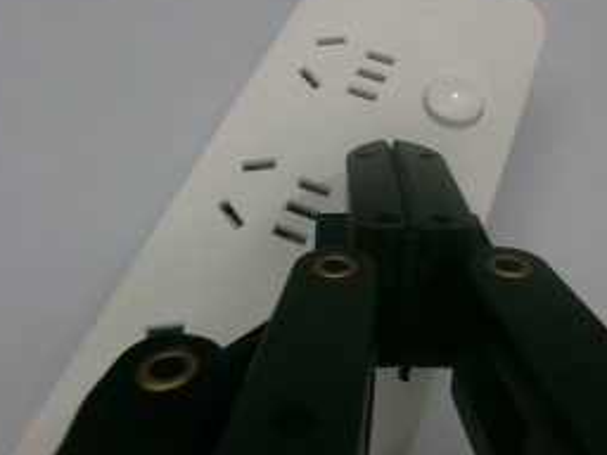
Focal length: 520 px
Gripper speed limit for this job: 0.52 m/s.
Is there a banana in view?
No, there is no banana in view.
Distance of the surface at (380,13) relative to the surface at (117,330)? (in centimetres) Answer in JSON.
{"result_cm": 10.7}
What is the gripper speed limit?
0.52 m/s
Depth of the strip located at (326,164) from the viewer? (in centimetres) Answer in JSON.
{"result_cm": 12.3}
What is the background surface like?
A plain, pale grey surface
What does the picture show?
A black robot gripper with closed jaws is held over a white power strip with several slots and a round white button.
